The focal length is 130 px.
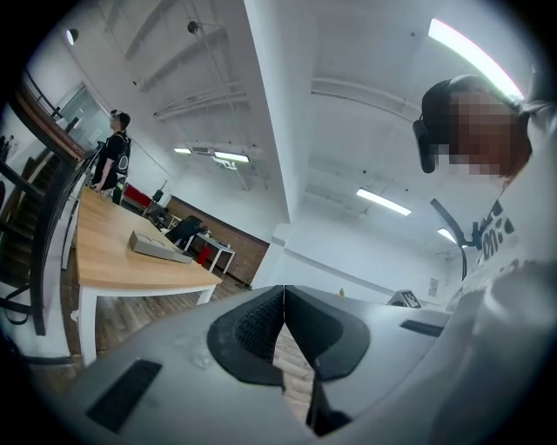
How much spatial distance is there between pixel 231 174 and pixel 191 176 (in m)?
1.829

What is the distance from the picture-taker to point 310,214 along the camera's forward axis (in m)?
3.385

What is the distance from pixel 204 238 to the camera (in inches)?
119.40

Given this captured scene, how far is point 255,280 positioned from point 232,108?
12.384 feet

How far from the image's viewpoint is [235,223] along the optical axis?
360.2 centimetres

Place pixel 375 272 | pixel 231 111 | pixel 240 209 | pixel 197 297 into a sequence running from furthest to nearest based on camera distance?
pixel 240 209 → pixel 375 272 → pixel 231 111 → pixel 197 297

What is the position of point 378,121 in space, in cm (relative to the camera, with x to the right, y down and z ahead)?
(140.6, -147.8, 138.4)

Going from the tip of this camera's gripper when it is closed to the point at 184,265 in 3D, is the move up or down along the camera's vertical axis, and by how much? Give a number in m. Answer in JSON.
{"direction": "down", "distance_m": 0.213}

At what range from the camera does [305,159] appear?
7.747 feet

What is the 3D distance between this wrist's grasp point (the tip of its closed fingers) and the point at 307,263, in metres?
3.152

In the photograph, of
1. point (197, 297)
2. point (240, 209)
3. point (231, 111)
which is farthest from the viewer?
point (240, 209)

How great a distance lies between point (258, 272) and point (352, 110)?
3637 mm

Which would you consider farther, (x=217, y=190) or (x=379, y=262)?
(x=217, y=190)

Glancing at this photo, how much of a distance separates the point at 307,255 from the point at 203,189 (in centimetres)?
396.9

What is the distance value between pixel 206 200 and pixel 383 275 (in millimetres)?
5490

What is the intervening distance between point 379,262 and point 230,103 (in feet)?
15.779

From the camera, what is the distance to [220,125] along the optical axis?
8.370ft

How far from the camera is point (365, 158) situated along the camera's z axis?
2029 millimetres

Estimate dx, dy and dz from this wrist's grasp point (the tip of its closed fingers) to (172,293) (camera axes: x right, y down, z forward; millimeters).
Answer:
(-478, 255, 326)

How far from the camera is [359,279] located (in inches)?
108.49

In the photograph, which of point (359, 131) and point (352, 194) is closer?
point (359, 131)

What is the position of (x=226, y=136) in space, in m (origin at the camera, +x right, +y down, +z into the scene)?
(-1.359, -2.152, 2.806)

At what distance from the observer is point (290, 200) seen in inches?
97.36

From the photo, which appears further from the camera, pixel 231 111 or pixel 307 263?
pixel 307 263

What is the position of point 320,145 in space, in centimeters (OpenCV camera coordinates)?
(73.5, -144.6, 222.7)

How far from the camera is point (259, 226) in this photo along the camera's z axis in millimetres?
3510

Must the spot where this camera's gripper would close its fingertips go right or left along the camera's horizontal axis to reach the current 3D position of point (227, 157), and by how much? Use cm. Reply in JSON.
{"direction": "left", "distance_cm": 129.3}
